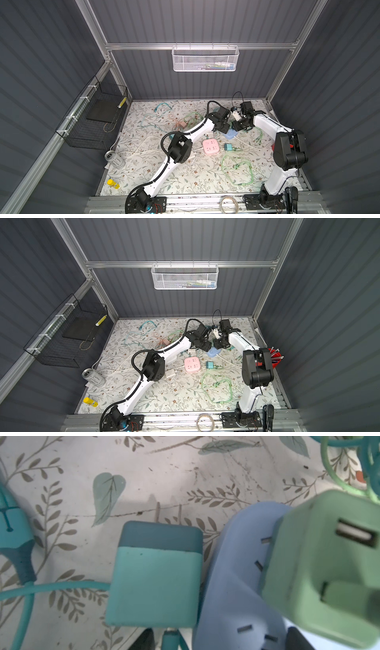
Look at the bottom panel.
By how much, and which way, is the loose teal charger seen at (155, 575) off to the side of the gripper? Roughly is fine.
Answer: 0.03m to the left.
